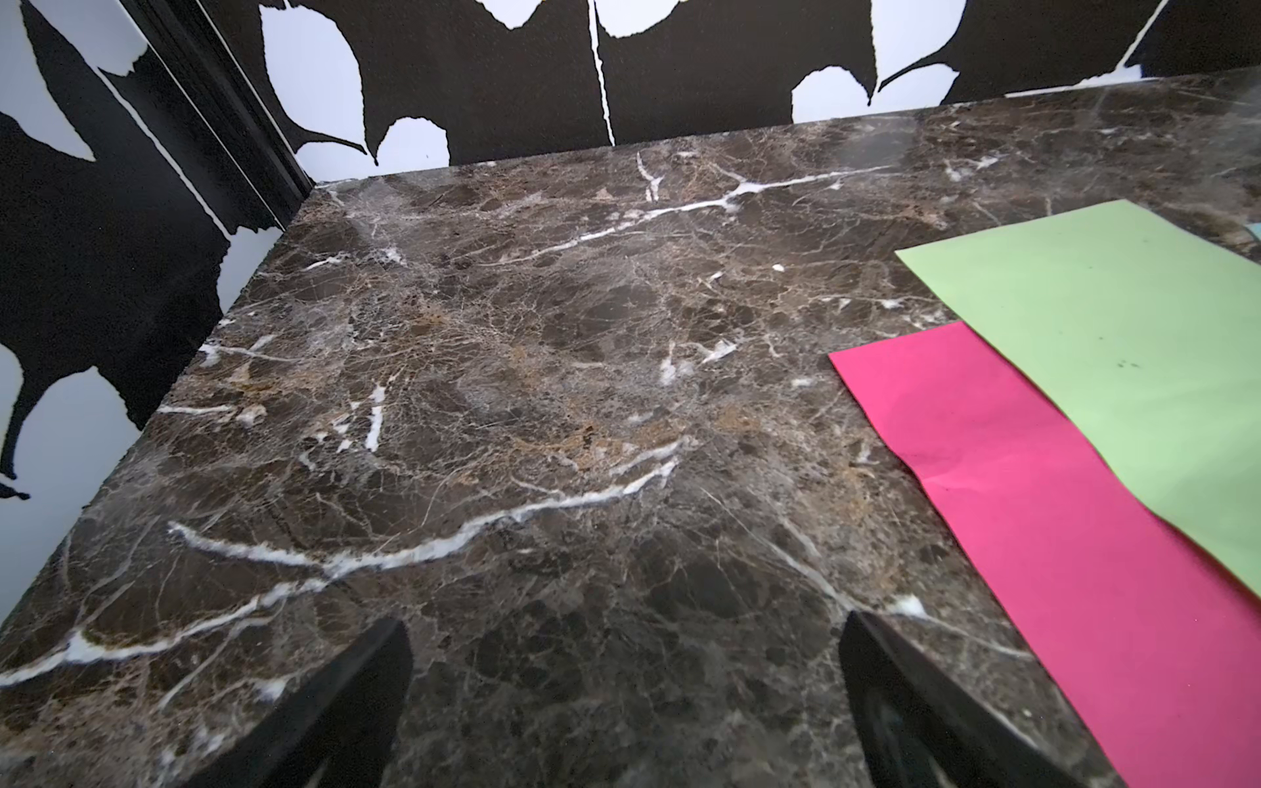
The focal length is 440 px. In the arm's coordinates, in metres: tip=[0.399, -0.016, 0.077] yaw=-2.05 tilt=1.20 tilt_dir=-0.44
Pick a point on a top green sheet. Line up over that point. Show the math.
Top green sheet: pixel (1114, 305)
Where the gripper would land: (640, 687)
Offset right in the picture: about 0.241 m
Offset up in the picture: about 0.143 m
Picture right, in the arm's axes = (cos(yaw), sin(yaw)) = (cos(-2.05), sin(-2.05)) = (-0.461, -0.887)
Picture up, in the arm's axes = (-sin(yaw), cos(yaw)) = (0.887, -0.461)
Move = offset right * picture right + offset up * picture up = 0.241 * (-0.461, -0.887) + 0.143 * (0.887, -0.461) = (0.016, -0.280) m
Target = tip + move = (0.399, -0.016) + (0.016, -0.280) = (0.415, -0.296) m
Length of the move = sqrt(0.016^2 + (-0.280)^2) = 0.280 m
Lined up already (within 0.02 m)? 0.280 >= 0.02, so no
